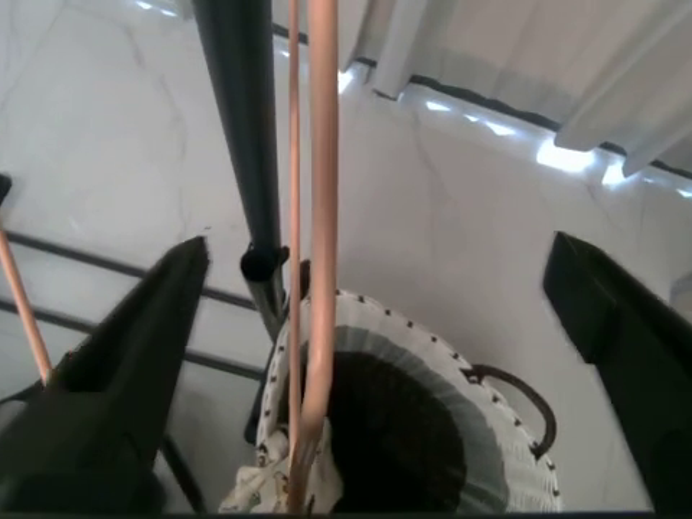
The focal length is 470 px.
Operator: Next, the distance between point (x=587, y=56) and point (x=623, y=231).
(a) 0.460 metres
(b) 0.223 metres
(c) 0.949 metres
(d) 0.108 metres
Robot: (a)
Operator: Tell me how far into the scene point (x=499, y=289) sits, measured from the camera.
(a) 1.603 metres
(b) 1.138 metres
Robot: (b)
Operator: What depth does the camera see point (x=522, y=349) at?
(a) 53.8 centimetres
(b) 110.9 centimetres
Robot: (b)
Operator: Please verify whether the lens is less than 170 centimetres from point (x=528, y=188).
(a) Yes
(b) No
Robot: (a)
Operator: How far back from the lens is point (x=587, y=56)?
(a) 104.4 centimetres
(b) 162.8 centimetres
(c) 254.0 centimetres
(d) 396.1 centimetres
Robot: (a)
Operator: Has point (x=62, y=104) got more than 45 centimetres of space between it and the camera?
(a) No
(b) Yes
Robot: (b)
